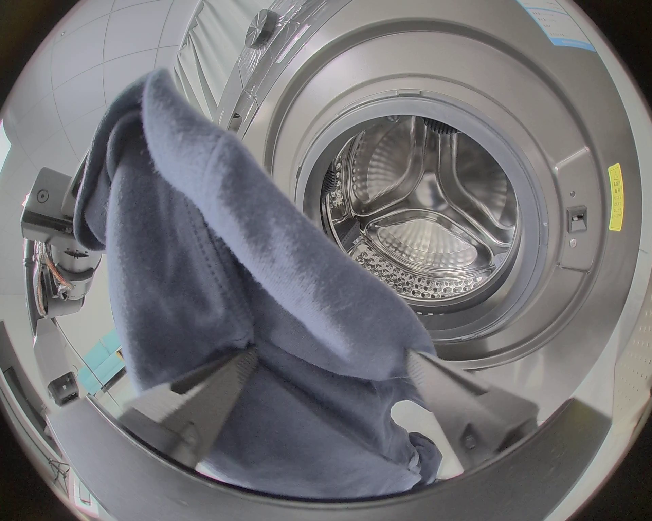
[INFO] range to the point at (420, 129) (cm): 32
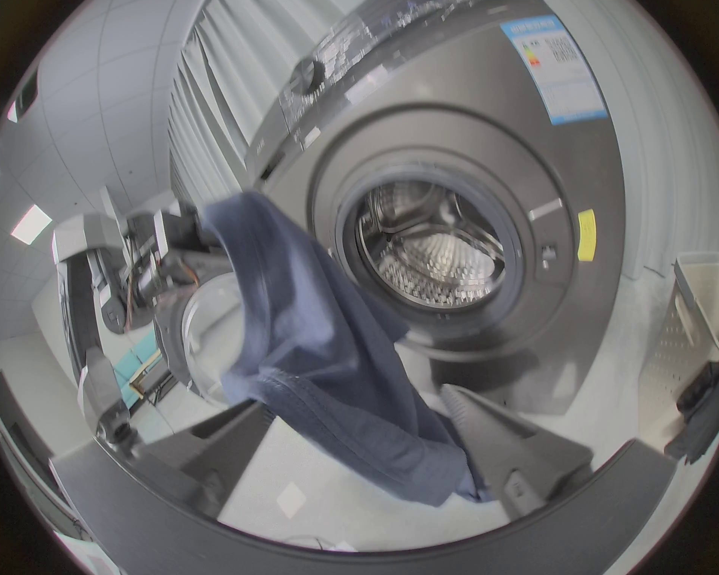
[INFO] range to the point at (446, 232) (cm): 54
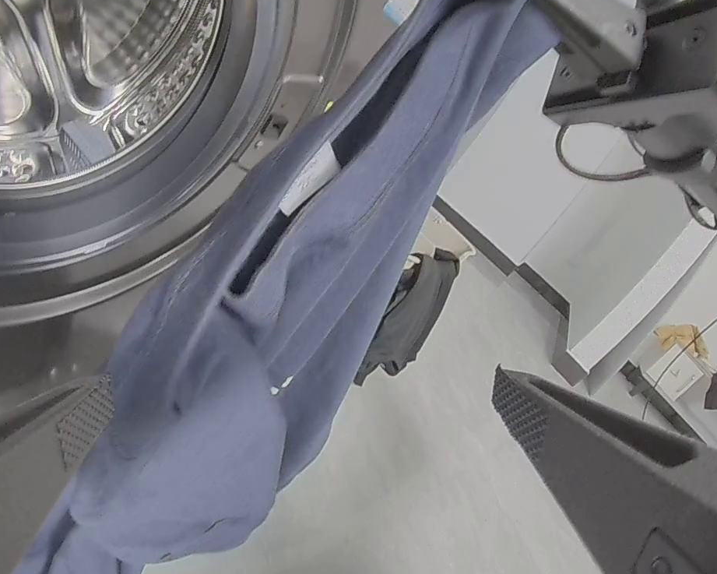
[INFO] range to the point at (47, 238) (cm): 25
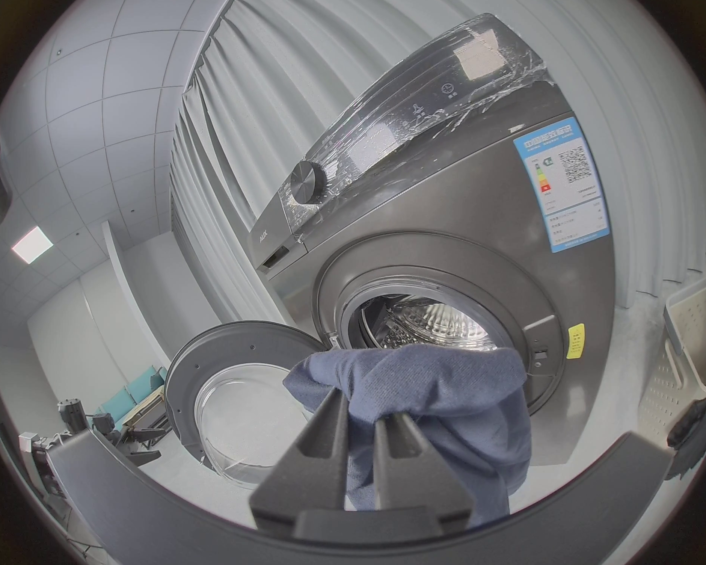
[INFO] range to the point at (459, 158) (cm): 15
